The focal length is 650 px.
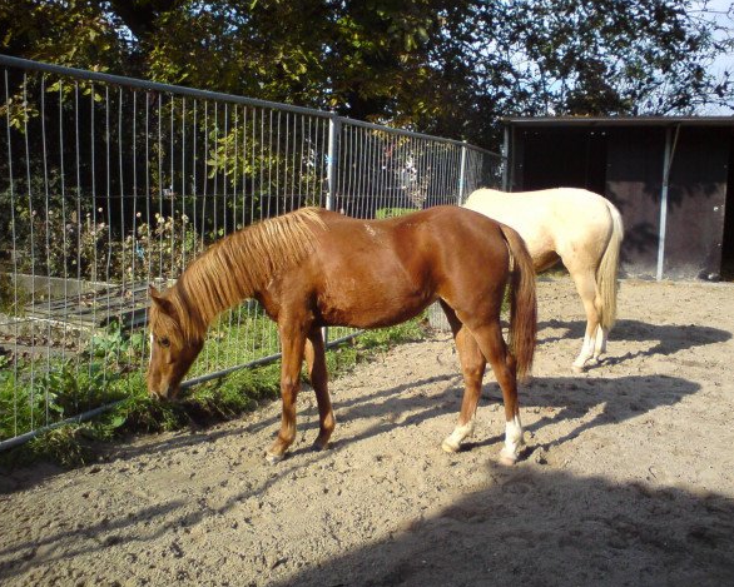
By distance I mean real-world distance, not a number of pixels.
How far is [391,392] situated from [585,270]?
2563 mm

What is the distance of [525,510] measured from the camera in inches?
130

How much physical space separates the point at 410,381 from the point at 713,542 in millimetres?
2925

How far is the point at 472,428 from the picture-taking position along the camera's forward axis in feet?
13.6

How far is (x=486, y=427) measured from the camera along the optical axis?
4.52 meters

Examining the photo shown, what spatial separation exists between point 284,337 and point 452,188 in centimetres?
499

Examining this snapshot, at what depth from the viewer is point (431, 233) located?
12.5ft

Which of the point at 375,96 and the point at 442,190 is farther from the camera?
the point at 375,96

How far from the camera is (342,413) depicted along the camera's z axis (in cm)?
474

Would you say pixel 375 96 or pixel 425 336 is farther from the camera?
pixel 375 96

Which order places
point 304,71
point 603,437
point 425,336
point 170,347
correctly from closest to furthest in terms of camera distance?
point 170,347
point 603,437
point 425,336
point 304,71

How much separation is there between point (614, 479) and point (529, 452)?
56cm

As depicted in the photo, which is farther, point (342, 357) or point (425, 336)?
point (425, 336)

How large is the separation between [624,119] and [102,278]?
8981mm

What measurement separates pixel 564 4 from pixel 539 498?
54.3 feet

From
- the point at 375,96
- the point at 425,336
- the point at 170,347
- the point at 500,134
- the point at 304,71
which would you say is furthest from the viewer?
the point at 500,134

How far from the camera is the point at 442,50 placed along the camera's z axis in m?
14.1

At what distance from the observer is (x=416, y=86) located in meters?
10.8

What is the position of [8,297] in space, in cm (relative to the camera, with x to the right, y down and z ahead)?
(-327, 3, 592)

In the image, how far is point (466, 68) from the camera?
15.0 m

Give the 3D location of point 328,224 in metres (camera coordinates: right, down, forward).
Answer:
(-0.23, -0.42, 3.94)

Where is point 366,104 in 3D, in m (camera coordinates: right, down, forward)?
(-0.01, -3.57, 12.22)

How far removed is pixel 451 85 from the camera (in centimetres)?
1354
